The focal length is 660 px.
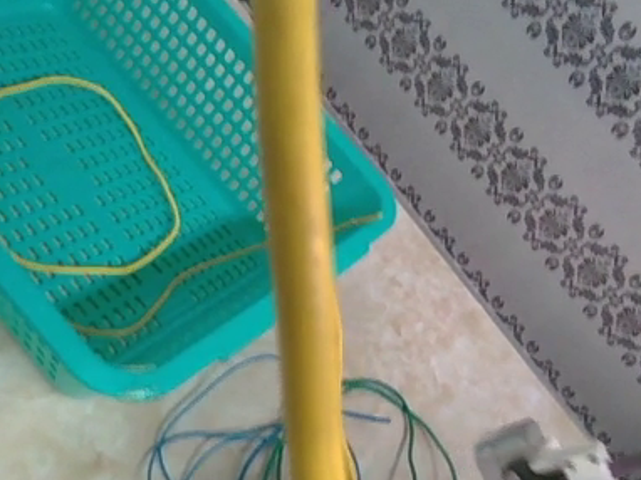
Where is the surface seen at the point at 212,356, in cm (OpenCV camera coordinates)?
(-5.1, 5.5, 31.1)

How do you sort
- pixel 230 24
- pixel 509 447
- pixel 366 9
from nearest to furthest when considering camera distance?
pixel 509 447
pixel 230 24
pixel 366 9

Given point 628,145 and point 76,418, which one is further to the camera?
point 628,145

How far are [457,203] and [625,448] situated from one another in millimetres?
307

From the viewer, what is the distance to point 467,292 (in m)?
0.622

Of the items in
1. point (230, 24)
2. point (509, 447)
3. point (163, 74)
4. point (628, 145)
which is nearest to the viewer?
point (509, 447)

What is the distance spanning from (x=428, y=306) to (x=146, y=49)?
0.312m

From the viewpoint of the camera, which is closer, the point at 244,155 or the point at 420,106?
the point at 244,155

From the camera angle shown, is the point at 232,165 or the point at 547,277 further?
the point at 547,277

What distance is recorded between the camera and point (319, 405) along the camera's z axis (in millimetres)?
42

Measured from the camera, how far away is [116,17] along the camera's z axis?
0.522 metres

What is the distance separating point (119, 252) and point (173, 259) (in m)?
0.037

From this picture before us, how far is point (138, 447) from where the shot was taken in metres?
0.375

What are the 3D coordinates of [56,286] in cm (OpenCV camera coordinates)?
(-15.9, 2.8, 40.3)

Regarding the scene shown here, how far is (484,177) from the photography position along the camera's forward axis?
2.198 ft

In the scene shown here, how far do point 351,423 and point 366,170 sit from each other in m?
0.179

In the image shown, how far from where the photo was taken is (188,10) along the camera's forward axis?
0.491 metres

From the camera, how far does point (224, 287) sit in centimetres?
47.0

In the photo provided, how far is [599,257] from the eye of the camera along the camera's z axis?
61.7cm

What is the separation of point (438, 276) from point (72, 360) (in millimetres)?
401

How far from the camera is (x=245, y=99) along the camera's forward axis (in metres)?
0.487

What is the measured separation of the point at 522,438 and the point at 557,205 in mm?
414

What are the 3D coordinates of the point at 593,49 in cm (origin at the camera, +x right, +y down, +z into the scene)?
(23.6, -16.4, 57.2)
